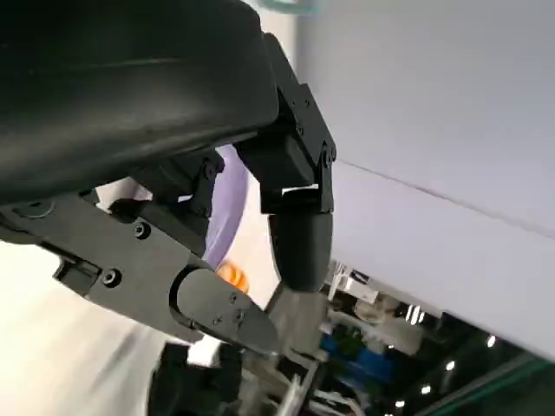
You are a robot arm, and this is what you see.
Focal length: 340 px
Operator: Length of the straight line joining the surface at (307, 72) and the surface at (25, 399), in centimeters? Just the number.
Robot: 53
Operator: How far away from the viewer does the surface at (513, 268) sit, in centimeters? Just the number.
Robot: 65
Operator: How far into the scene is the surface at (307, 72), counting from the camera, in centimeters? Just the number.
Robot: 55
